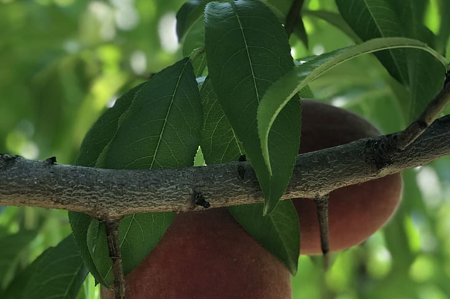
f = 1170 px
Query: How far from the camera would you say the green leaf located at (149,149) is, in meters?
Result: 0.403 m
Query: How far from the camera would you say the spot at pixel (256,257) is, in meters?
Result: 0.448 m
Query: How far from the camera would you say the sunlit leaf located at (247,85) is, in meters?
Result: 0.389 m
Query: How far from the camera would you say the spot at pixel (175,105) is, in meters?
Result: 0.413 m
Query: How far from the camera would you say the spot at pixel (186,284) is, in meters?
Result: 0.437 m
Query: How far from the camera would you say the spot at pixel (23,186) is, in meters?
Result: 0.386 m
